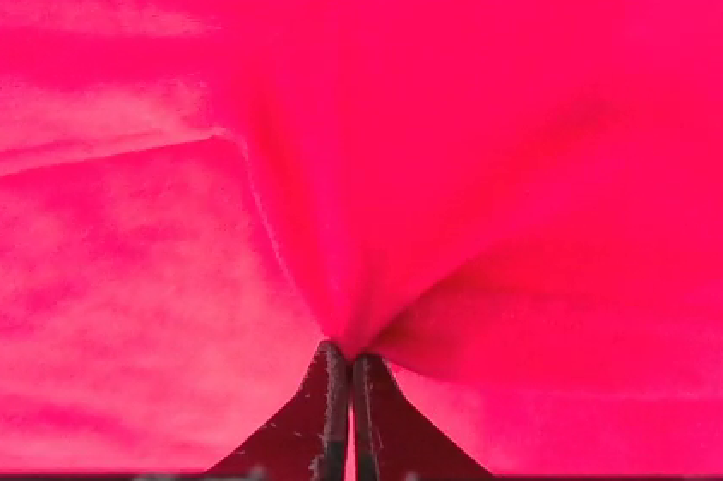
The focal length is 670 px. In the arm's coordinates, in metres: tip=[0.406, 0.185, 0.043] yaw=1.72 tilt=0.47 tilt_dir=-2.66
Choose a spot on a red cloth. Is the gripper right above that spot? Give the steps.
Red cloth: pixel (550, 118)
Where the gripper would land: (367, 308)
Gap right in the image ≈ 0.041 m
Gap up in the image ≈ 0.048 m
Image right, in the arm's axes = (cos(yaw), sin(yaw)) = (cos(1.72), sin(1.72)) = (-0.149, 0.989)
Image up, in the arm's axes = (-sin(yaw), cos(yaw)) = (-0.989, -0.149)
Move = gap right × image right + gap up × image up = 0.041 × (-0.149, 0.989) + 0.048 × (-0.989, -0.149) = (-0.054, 0.033) m
New position = tip + move = (0.406, 0.185) + (-0.054, 0.033) = (0.352, 0.218) m
Distance to move = √((-0.054)² + 0.033²) = 0.063 m
Lined up (within 0.02 m)? 0.063 ≥ 0.02, so no
